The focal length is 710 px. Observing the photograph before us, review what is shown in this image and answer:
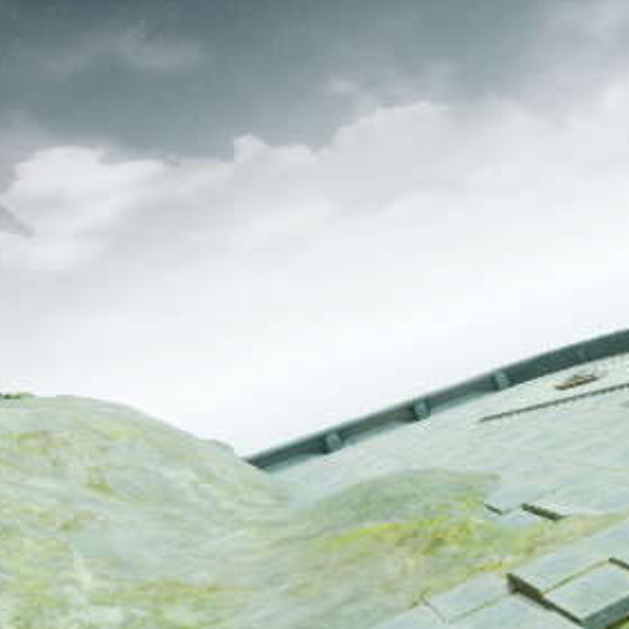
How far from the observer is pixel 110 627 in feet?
35.2

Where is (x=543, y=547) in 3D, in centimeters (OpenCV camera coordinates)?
(283, 275, 880)

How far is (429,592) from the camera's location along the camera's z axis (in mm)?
8834

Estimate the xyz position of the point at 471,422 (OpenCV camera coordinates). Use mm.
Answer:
(5476, 3499, 24206)

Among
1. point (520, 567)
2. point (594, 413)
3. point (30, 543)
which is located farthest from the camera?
point (594, 413)

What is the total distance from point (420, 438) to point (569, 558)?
1729 cm

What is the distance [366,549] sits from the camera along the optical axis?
1159cm

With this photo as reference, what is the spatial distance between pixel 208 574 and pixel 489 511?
4.72 m

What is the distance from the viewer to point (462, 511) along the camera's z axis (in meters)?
12.6

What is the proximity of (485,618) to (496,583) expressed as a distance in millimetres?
773

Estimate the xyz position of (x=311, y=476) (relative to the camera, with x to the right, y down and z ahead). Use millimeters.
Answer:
(201, 5061, 24770)

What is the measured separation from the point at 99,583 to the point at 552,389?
17.2 metres

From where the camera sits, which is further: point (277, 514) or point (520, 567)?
point (277, 514)

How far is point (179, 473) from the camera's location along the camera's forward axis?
829 inches

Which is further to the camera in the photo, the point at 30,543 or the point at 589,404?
the point at 589,404

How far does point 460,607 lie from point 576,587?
131 centimetres

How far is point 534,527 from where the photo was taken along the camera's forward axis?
32.2ft

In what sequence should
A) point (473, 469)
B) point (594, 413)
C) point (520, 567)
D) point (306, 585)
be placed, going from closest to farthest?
point (520, 567)
point (306, 585)
point (473, 469)
point (594, 413)

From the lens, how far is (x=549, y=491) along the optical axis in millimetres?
12642

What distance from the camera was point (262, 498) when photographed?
69.6ft

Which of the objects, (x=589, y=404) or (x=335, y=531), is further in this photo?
(x=589, y=404)

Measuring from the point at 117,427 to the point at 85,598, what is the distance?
459 inches

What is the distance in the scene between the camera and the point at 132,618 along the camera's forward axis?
430 inches
